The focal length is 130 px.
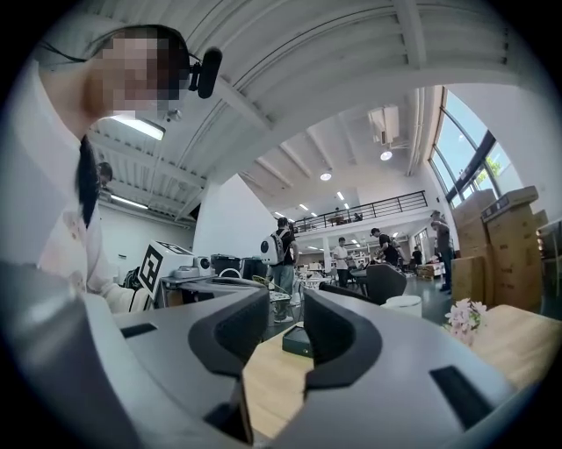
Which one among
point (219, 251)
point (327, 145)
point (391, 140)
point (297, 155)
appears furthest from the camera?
point (297, 155)

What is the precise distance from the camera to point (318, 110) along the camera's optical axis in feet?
3.893

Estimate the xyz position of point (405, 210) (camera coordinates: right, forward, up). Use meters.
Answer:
(5.433, 4.653, 0.589)

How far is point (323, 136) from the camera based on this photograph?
16.064ft

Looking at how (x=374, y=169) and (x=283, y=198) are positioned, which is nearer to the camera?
(x=374, y=169)

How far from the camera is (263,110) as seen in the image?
1.355 meters

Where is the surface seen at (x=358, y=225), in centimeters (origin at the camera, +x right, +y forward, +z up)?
(362.1, 584.8, -8.2)

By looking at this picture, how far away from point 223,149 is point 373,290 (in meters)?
2.806

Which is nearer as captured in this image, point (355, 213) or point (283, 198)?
point (355, 213)

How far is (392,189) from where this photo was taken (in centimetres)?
519.0

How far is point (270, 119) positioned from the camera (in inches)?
57.84

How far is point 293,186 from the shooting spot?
27.076ft

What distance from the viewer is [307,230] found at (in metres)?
7.810

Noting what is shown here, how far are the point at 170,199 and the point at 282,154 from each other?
197.58 inches

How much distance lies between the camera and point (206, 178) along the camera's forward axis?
2.594 metres

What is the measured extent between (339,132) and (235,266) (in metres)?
6.046

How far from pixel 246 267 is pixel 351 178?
21.768 ft

